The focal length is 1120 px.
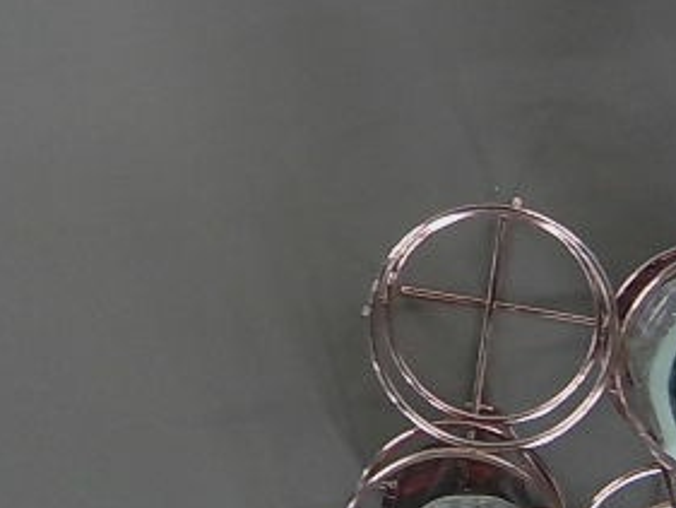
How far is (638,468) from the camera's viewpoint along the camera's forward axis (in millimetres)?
476

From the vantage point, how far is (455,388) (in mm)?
488

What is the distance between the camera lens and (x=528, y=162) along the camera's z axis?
481 millimetres

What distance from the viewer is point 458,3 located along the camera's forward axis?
48.5 centimetres

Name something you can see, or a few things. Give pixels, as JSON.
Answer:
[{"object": "empty ring", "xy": [496, 323]}]

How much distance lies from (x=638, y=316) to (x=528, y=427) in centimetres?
7.3

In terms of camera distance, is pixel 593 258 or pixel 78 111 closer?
pixel 593 258

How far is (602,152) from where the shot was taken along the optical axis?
476mm

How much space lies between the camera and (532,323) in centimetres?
48.2

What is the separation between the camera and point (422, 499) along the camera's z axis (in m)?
0.446

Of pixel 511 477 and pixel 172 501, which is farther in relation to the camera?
pixel 172 501

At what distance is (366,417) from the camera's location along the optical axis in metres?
0.495

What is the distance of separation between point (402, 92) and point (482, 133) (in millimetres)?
39

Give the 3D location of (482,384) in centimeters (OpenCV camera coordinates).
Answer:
(6.2, 5.5, 48.3)

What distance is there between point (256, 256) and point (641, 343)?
17.2 cm

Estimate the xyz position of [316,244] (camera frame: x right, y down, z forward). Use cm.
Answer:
(-1.0, -0.4, 49.7)

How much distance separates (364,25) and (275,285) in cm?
12.2
